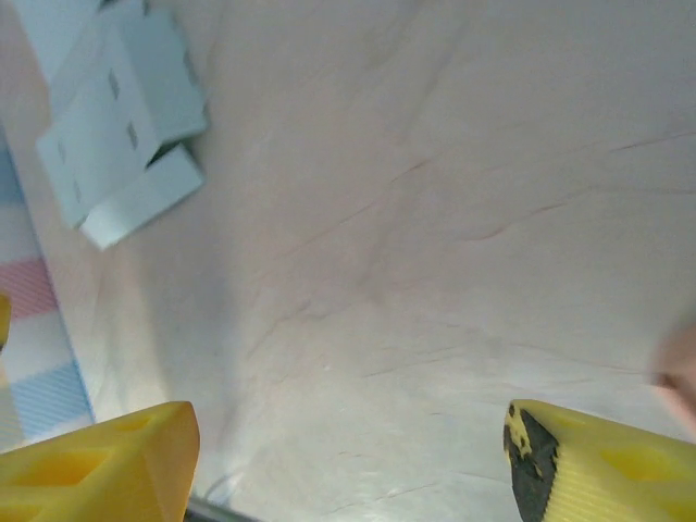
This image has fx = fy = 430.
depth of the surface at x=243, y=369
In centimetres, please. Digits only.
37.7
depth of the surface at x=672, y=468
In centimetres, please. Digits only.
6.5
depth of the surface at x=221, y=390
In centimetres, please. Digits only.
40.7
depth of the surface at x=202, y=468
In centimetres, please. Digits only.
46.8
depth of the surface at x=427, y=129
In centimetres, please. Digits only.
22.4
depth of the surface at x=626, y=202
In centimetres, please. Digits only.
17.7
